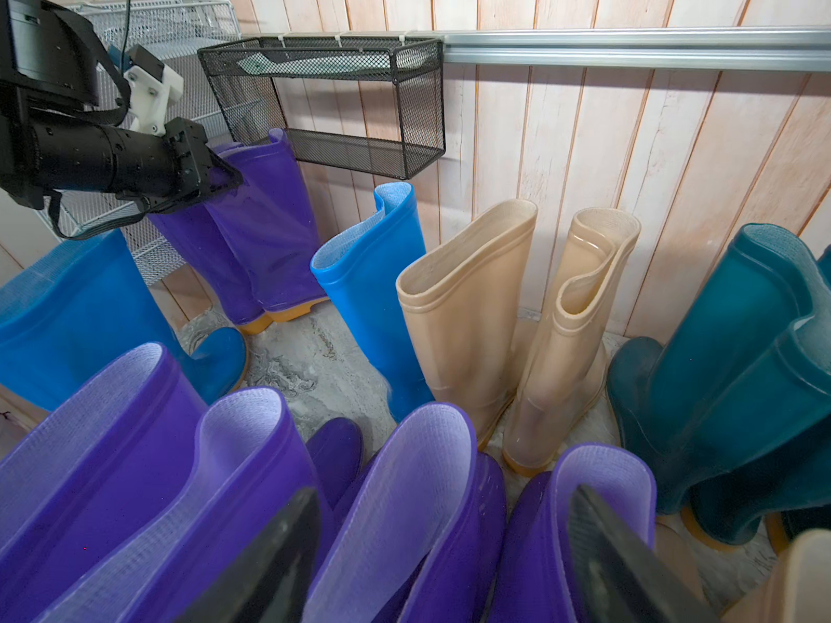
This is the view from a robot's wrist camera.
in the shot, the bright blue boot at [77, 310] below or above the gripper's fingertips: Above.
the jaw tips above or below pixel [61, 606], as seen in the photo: Above.
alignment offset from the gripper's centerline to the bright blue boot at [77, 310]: 33.5 cm to the left, 5.5 cm down.
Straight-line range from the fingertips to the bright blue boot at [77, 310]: 40.2 cm.
